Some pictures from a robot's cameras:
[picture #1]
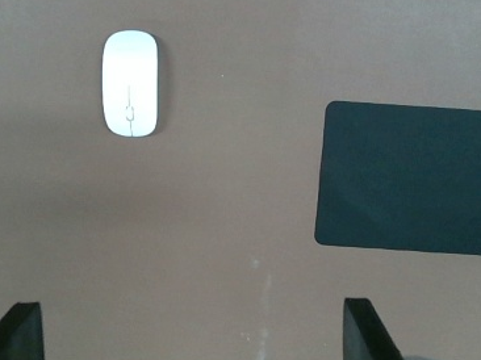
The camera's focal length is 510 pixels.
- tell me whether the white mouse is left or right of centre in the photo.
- Left
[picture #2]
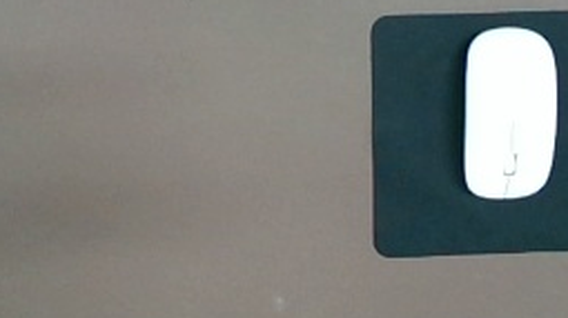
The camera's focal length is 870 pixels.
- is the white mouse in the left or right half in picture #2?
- Right
